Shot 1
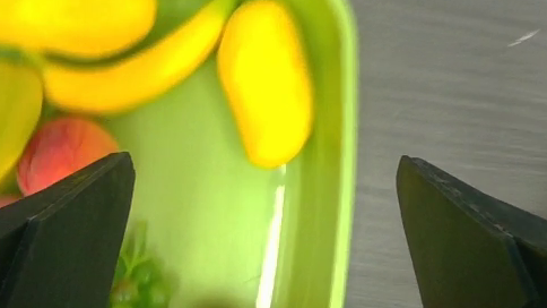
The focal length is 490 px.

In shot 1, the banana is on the left.
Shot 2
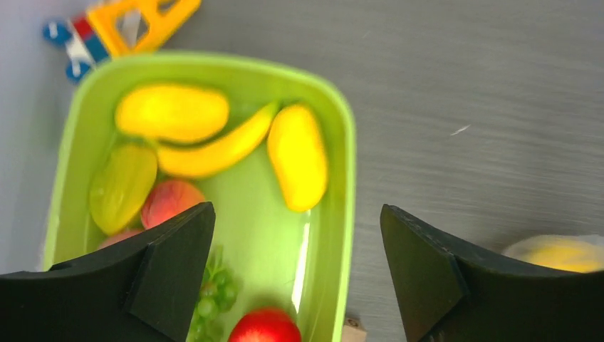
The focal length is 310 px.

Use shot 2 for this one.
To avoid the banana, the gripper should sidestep right.
